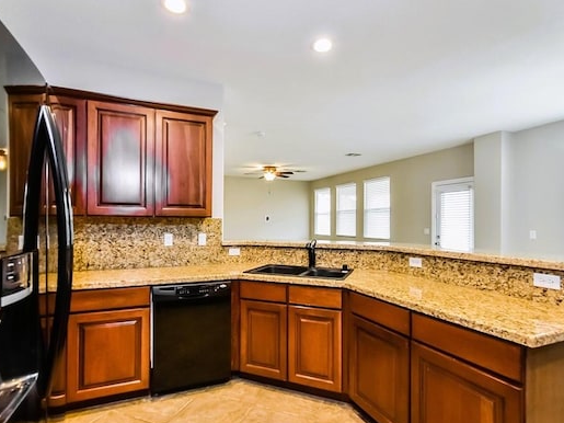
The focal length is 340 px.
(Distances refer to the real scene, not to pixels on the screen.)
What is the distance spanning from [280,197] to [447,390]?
8.97 m

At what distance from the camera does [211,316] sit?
255cm

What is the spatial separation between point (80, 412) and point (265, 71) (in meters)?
3.00

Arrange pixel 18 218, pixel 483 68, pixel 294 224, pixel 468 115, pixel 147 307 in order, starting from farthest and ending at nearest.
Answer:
pixel 294 224 → pixel 468 115 → pixel 483 68 → pixel 147 307 → pixel 18 218

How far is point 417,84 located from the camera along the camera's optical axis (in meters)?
3.36

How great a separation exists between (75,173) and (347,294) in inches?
88.1

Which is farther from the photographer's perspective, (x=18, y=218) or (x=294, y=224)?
(x=294, y=224)

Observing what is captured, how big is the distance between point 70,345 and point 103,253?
0.87 metres

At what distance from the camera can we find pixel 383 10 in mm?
2152

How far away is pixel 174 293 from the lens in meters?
2.41

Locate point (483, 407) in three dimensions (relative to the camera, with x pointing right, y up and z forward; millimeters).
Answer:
(855, -834, 1465)

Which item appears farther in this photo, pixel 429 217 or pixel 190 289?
pixel 429 217

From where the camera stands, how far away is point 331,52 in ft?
8.76

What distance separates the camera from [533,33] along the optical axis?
2479mm

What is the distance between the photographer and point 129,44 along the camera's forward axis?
249 centimetres

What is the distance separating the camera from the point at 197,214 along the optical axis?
294 cm

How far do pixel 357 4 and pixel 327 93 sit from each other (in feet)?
4.78

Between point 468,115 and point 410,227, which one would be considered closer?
point 468,115

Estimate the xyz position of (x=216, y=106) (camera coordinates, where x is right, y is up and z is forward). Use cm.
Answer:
(-65, 102, 327)

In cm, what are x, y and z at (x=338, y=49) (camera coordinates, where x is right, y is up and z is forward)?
(43, 125, 264)

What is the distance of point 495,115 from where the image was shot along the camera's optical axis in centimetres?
433

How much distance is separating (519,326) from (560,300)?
0.55 meters

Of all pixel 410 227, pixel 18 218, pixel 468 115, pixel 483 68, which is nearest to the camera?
pixel 18 218
